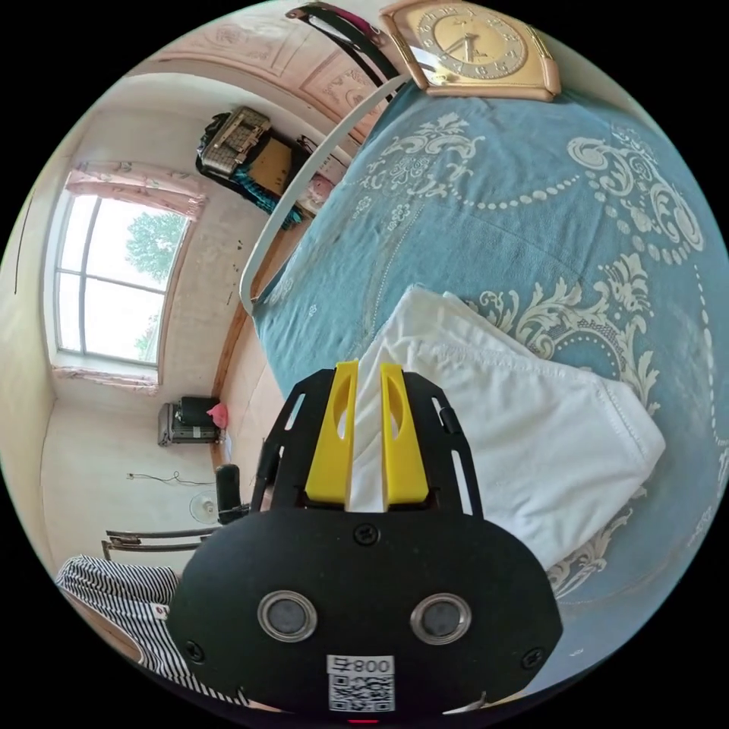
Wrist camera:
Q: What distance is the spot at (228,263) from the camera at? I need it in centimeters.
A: roughly 261 cm
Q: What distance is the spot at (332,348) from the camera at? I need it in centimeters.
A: roughly 48 cm
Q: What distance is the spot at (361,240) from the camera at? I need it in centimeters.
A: roughly 47 cm
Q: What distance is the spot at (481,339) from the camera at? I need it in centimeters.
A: roughly 26 cm
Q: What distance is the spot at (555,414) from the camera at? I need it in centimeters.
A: roughly 20 cm
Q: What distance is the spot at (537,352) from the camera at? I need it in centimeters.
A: roughly 22 cm
